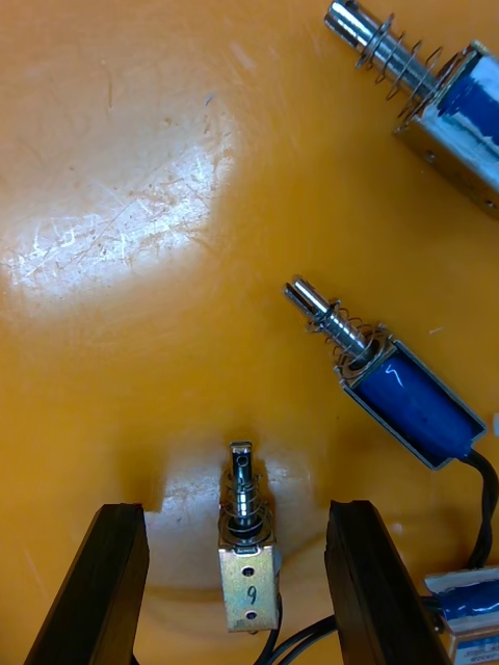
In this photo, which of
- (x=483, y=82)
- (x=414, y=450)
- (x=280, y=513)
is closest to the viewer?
(x=483, y=82)

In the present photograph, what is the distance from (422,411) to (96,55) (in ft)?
0.322

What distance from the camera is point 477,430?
0.087 metres

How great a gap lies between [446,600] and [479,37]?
12.8 centimetres

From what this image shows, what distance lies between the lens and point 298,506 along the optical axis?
10.9 centimetres

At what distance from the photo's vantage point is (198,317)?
9.4cm

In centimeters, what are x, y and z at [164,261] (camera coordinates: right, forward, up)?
(-1.7, 9.1, 1.4)

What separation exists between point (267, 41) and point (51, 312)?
7.4 cm

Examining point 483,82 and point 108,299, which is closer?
point 483,82

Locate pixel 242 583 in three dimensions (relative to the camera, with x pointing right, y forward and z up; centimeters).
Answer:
(0.1, 9.8, -6.4)

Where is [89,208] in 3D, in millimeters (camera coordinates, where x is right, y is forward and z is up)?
(-32, 88, 25)

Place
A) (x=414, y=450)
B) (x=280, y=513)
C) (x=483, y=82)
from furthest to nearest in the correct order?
(x=280, y=513) > (x=414, y=450) > (x=483, y=82)

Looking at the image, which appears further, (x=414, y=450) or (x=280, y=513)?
(x=280, y=513)

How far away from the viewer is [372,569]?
7.8 cm

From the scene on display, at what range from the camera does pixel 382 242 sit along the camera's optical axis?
88 millimetres

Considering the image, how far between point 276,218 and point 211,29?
0.038 metres

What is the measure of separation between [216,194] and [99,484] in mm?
81

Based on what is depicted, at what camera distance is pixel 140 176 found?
8.6cm

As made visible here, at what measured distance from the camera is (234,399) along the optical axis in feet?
0.330

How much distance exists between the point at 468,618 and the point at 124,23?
154 millimetres

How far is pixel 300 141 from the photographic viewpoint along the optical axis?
83 millimetres

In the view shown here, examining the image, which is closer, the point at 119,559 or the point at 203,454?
the point at 119,559

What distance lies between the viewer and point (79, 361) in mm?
99
